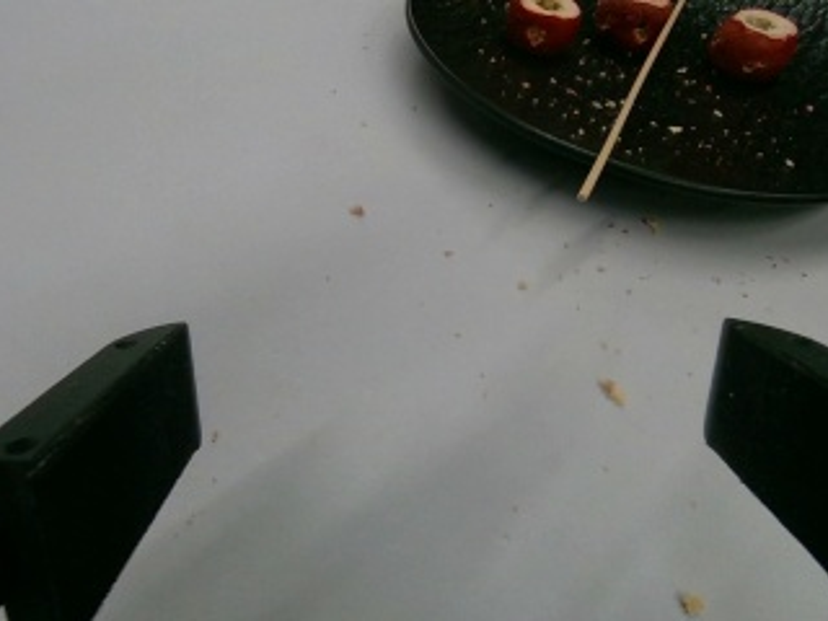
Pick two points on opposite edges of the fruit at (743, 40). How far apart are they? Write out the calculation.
Physical size: about 3.0 cm
Edge pixels: (716, 32), (790, 56)
Apparent size = sqrt((790 - 716)^2 + (56 - 32)^2) = 78 px
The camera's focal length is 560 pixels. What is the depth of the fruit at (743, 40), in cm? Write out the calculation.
Depth = focal length * physical size / apparent size = 560 * 3.0 / 78 = 21.5 cm
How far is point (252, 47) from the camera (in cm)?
23.6
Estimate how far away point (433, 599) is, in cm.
11.2
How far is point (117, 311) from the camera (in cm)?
14.8
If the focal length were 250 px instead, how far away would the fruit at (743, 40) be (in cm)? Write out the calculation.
Depth = focal length * physical size / apparent size = 250 * 3.0 / 78 = 9.6 cm
